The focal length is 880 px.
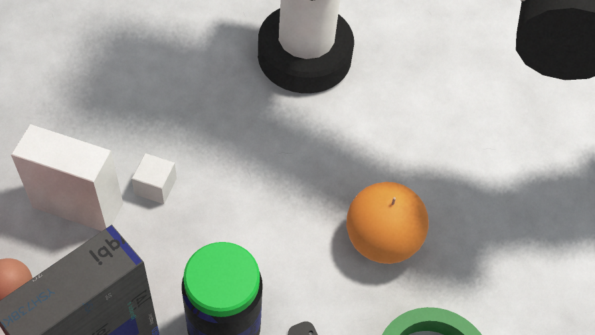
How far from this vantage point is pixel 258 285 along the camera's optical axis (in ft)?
2.271

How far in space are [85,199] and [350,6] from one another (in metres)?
0.388

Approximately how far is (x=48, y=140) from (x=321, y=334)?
29.5cm

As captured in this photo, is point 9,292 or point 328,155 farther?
point 328,155

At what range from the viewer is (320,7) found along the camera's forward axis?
2.766ft

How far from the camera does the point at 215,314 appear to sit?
68.2 centimetres

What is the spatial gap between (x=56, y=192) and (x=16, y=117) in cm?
14.1

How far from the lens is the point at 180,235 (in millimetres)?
830

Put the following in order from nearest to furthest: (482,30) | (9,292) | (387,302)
(9,292), (387,302), (482,30)

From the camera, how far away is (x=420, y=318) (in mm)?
773

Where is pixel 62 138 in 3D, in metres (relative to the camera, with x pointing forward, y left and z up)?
(0.768, 0.205, 0.025)

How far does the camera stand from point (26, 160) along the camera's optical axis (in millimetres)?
756

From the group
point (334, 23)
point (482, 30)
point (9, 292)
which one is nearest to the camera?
point (9, 292)

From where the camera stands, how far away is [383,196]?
78.6cm

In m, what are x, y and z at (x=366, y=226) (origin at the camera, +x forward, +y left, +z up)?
(0.780, -0.061, -0.052)

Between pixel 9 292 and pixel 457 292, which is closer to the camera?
pixel 9 292

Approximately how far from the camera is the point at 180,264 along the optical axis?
815 mm

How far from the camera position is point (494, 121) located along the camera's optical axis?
0.920m

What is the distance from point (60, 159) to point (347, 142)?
0.291m

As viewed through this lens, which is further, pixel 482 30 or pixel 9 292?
pixel 482 30

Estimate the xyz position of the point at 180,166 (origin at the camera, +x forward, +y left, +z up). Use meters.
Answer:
(0.871, 0.116, 0.001)

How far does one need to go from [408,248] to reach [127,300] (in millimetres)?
269

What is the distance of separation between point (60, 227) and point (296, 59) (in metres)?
0.289
